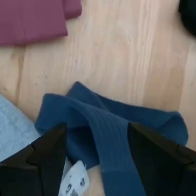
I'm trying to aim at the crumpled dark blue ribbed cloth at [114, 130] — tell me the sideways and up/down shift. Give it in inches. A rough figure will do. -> Right by 1 inch and down by 1 inch
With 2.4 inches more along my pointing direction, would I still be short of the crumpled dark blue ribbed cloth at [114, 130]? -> No
